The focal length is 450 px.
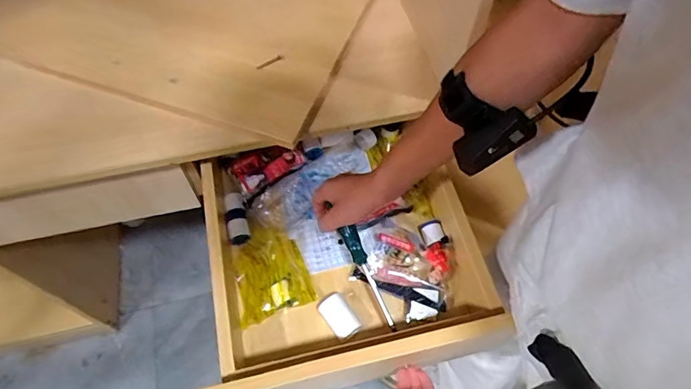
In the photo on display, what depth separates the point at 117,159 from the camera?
59.0cm

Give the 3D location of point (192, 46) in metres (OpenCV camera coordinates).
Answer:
(-0.221, -0.214, 0.657)

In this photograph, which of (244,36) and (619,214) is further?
(244,36)

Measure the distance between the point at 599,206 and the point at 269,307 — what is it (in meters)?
0.44

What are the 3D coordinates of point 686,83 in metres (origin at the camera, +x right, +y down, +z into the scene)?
(0.159, -0.052, 0.212)

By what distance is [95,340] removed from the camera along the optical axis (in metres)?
1.17

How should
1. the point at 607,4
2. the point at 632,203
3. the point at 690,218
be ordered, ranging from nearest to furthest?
the point at 690,218, the point at 632,203, the point at 607,4

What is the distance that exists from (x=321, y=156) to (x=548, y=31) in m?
0.44

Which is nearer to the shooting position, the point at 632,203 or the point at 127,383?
the point at 632,203

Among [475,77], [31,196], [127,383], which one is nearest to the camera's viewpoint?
[475,77]

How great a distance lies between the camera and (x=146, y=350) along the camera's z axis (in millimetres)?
1154

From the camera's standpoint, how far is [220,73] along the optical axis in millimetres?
638

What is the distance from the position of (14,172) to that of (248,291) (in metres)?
0.33

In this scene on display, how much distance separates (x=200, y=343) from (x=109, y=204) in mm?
621

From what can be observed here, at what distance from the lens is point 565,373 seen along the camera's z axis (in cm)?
41.9

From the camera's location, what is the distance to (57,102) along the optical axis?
0.62 metres

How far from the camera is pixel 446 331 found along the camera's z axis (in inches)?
19.64

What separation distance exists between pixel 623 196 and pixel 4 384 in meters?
1.43

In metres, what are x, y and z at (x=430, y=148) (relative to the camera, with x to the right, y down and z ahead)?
(0.089, -0.049, 0.479)

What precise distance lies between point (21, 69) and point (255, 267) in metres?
0.44

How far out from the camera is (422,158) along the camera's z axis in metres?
0.49

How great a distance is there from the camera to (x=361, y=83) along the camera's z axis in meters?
0.64

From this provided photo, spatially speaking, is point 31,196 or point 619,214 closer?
point 619,214
